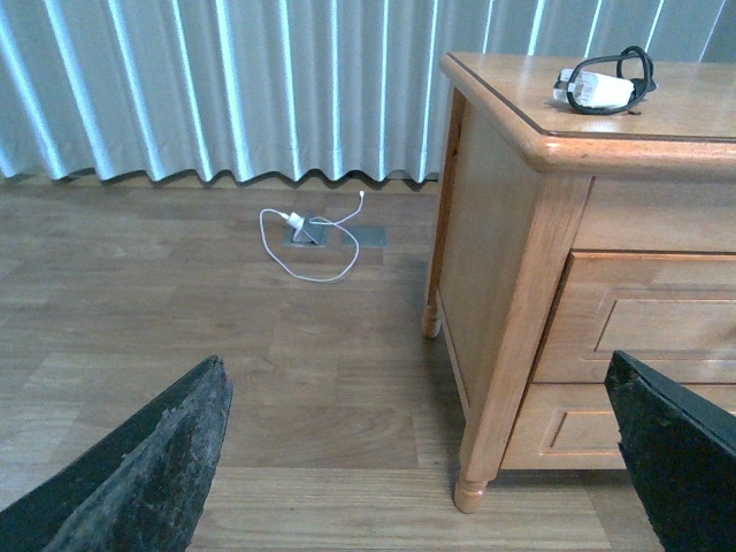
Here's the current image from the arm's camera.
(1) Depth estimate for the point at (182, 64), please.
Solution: I'd say 133.0 centimetres.
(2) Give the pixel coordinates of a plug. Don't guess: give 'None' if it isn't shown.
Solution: (296, 220)
